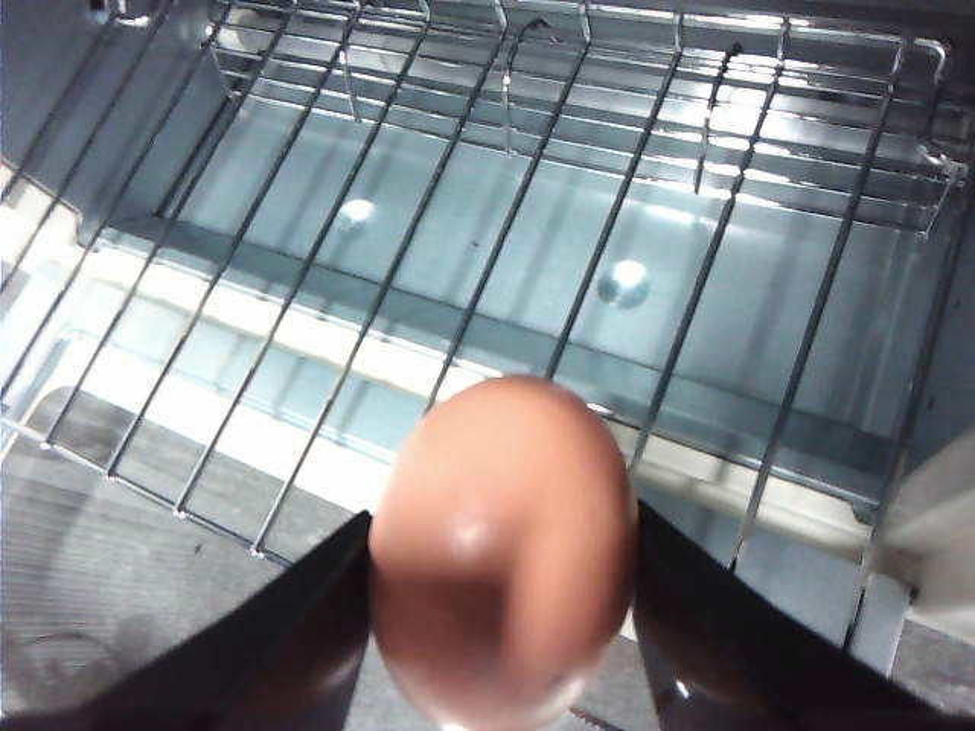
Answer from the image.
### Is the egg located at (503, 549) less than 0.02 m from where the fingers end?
No

